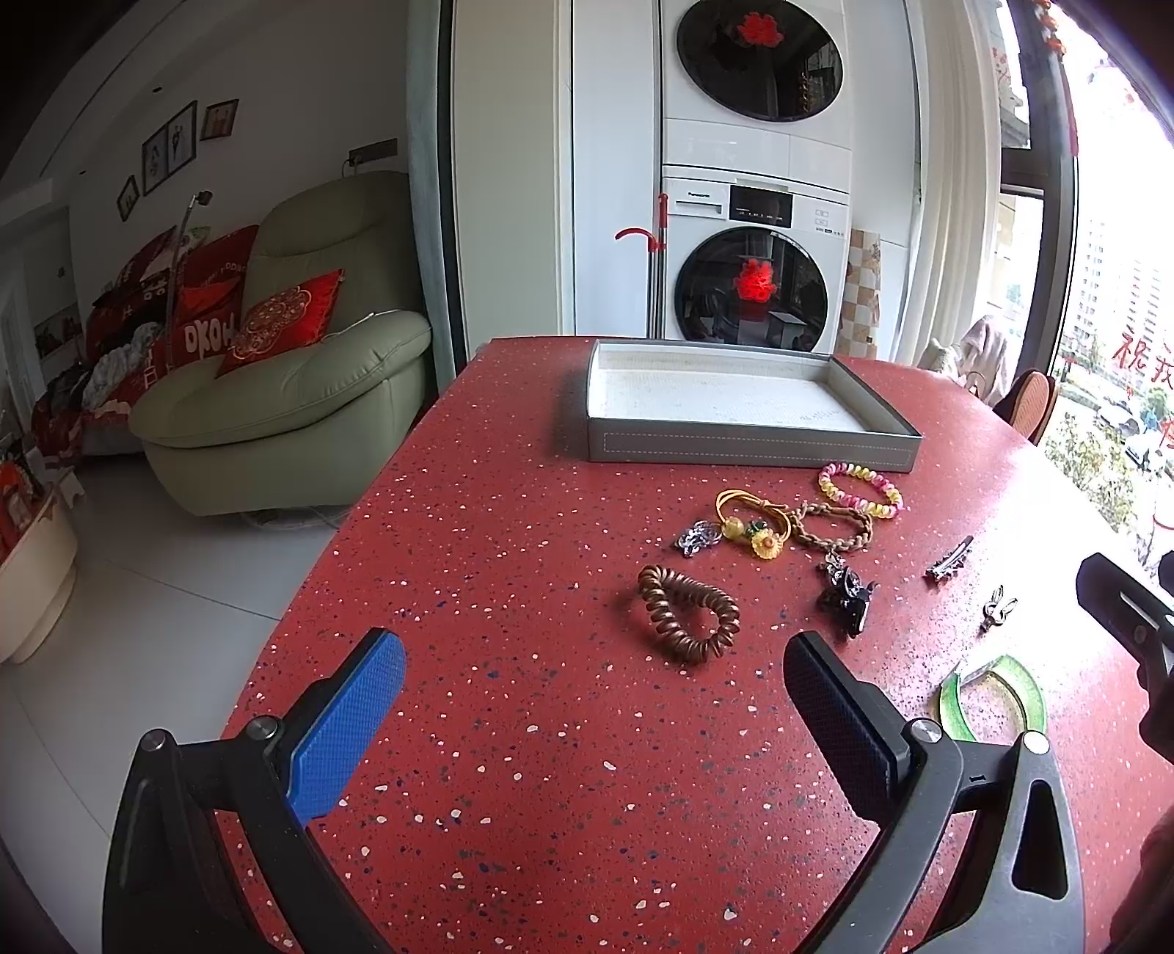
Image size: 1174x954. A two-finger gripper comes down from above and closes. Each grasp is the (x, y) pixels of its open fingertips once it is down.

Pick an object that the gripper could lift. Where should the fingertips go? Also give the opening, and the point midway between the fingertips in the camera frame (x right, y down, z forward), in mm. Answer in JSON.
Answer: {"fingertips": [[817, 606], [878, 591]], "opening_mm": 46, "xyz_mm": [145, 54, 221]}

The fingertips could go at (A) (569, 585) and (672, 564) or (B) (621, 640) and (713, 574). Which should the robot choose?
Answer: B

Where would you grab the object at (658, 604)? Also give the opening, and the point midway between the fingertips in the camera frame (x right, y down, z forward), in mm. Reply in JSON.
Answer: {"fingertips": [[624, 636], [740, 600]], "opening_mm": 65, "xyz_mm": [47, 58, 217]}

